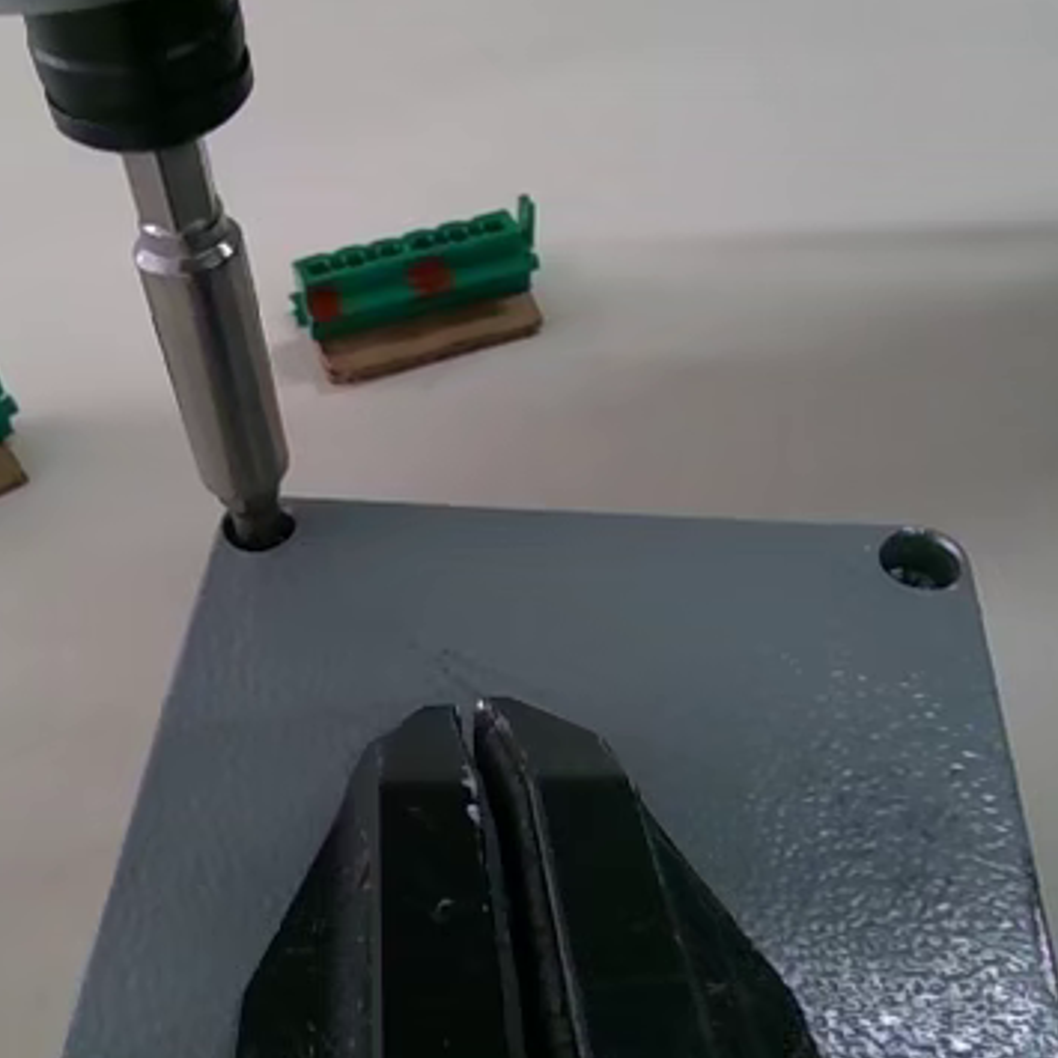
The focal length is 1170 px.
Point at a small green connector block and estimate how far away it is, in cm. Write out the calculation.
Pixel: (430, 269)
Opposite edges: (406, 234), (428, 312)
Apparent span = sqrt((428 - 406)^2 + (312 - 234)^2) = 81 px
Actual span ≈ 1.5 cm
Distance from the camera = focal length * actual span / apparent span = 1170 * 1.5 / 81 = 21.7 cm
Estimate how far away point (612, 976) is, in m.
0.069
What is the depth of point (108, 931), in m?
0.095
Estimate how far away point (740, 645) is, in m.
0.109
